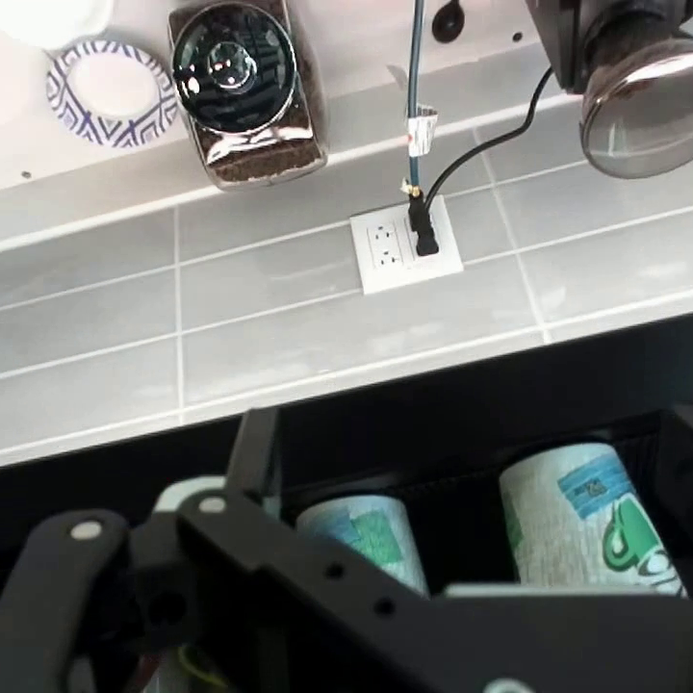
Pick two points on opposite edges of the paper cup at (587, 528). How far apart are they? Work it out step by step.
Real span ~ 6.3 cm
Edge pixels: (510, 546), (647, 515)
Span in pixels = sqrt((647 - 510)**2 + (546 - 515)**2) = 140 px
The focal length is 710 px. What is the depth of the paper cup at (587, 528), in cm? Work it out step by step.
Depth = focal length * real span / span in pixels = 710 * 6.3 / 140 = 31.9 cm
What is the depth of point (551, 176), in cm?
83.9
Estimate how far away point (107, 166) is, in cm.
99.2
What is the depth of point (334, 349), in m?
0.78
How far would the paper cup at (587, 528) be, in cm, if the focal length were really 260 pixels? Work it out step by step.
Depth = focal length * real span / span in pixels = 260 * 6.3 / 140 = 11.7 cm
